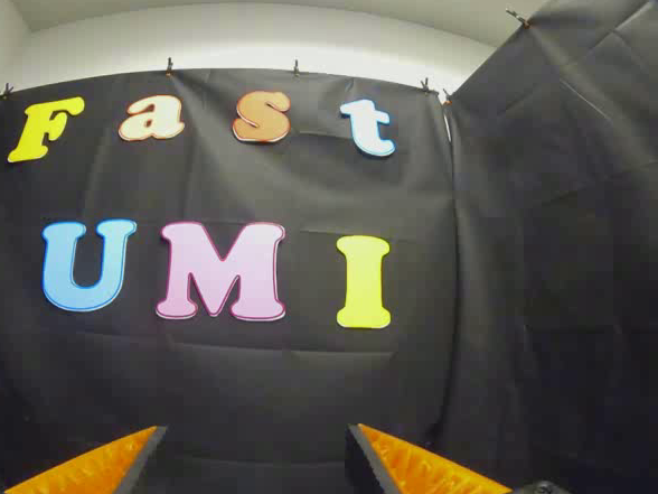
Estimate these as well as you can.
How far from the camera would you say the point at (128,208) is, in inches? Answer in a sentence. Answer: The depth of the point at (128,208) is 37.0 in.
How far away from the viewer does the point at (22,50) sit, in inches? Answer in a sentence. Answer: The depth of the point at (22,50) is 54.4 in.
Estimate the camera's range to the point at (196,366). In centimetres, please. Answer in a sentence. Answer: The camera is separated from the point at (196,366) by 83.4 cm.
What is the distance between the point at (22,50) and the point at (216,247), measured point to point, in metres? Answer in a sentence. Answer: The distance from the point at (22,50) to the point at (216,247) is 2.212 m.
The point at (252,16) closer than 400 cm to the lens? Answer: yes
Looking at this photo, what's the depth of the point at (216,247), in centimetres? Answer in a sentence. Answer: The point at (216,247) sits 96.2 cm from the camera.
